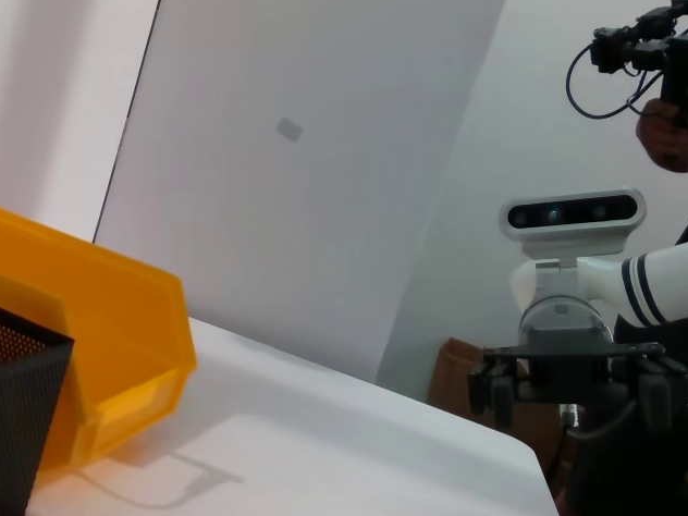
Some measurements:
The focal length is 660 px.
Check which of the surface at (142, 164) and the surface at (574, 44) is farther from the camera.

The surface at (574, 44).

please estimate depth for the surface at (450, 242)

About 2.505 metres.

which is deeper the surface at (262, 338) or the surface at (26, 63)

The surface at (262, 338).

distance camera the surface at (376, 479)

About 0.550 metres.

